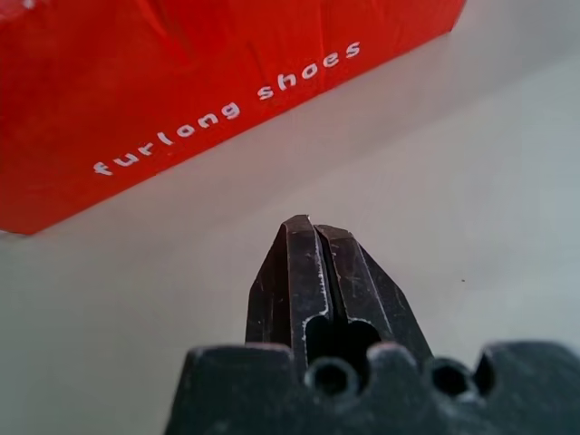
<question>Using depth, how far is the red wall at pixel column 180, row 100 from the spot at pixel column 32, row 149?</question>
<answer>About 6.2 cm, straight-line.</answer>
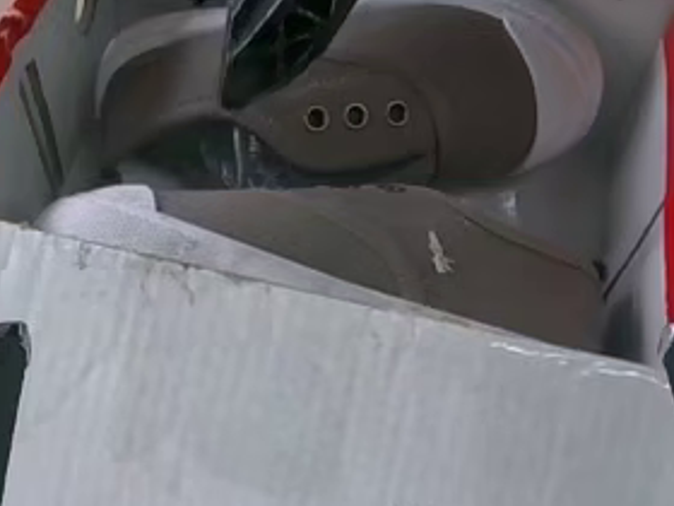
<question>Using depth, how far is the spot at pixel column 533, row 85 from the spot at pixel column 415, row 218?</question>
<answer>About 8.7 cm, straight-line.</answer>
